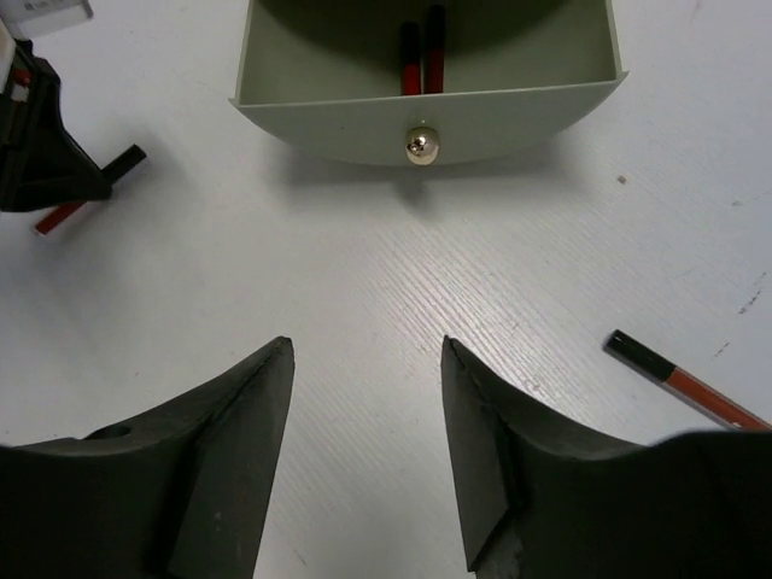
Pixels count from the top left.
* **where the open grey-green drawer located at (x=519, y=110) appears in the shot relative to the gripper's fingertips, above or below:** above
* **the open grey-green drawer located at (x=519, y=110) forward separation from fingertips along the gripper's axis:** 168 mm
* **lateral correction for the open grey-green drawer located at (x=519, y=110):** 80 mm to the right
